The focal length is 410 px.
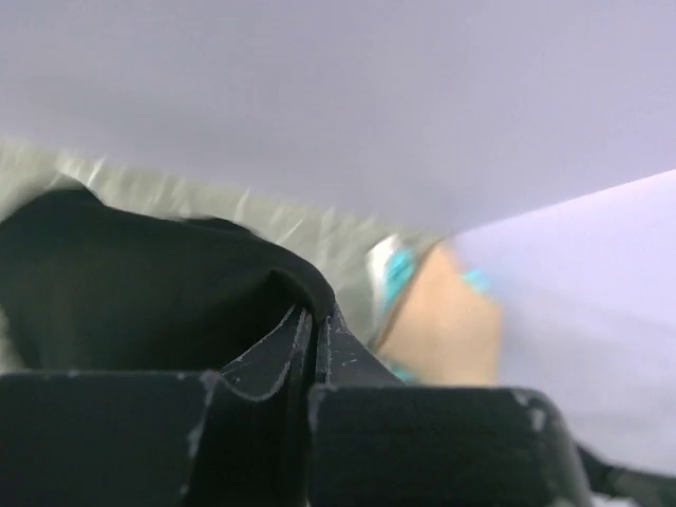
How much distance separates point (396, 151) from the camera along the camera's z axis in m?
0.51

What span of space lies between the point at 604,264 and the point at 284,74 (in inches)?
24.28

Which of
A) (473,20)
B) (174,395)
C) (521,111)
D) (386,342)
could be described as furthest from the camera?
(386,342)

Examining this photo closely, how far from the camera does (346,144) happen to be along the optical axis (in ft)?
1.58

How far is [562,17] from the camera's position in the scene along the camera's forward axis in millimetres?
313

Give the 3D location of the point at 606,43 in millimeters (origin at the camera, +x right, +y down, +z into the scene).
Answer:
(229, -180, 346)

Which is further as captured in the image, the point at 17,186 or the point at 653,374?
the point at 653,374

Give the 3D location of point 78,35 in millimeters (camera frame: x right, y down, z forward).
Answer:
(-185, -159, 294)

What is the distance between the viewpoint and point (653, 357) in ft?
2.06

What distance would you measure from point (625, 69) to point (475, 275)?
515 millimetres

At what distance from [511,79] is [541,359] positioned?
0.55 metres

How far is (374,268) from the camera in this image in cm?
68.7

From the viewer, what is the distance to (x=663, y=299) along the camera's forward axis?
0.62 meters

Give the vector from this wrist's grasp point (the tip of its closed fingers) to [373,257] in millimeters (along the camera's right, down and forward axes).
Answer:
(67, -16, 541)

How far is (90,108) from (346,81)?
23.6 cm

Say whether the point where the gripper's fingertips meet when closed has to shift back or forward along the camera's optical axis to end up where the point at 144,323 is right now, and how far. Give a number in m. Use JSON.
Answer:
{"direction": "forward", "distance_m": 0.041}

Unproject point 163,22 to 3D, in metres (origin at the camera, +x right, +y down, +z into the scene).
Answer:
(-0.123, -0.165, 0.289)

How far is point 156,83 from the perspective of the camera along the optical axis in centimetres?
35.2

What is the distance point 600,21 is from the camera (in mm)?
320

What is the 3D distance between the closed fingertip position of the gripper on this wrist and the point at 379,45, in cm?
26.2

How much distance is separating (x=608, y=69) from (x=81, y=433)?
48.1 centimetres

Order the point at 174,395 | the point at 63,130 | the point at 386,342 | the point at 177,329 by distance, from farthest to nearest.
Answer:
the point at 386,342
the point at 63,130
the point at 177,329
the point at 174,395

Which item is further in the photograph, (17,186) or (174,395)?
(17,186)

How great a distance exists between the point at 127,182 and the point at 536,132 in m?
0.48

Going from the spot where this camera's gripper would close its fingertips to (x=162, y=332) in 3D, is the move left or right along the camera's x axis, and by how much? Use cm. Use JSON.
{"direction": "left", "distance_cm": 7.3}

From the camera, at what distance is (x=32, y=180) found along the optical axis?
0.39 meters
